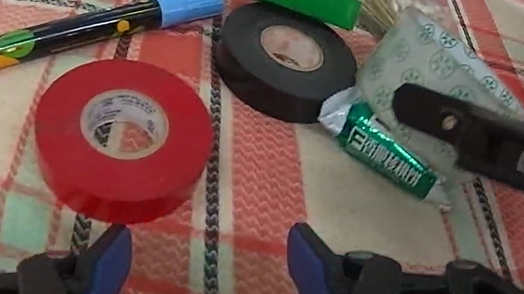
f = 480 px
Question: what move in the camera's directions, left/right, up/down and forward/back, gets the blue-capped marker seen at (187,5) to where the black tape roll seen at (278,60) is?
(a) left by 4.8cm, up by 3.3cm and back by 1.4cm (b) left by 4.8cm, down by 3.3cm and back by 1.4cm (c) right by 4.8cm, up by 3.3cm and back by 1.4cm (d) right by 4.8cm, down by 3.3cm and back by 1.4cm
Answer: (d)

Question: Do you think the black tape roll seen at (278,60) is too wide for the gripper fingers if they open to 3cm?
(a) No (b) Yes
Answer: (b)

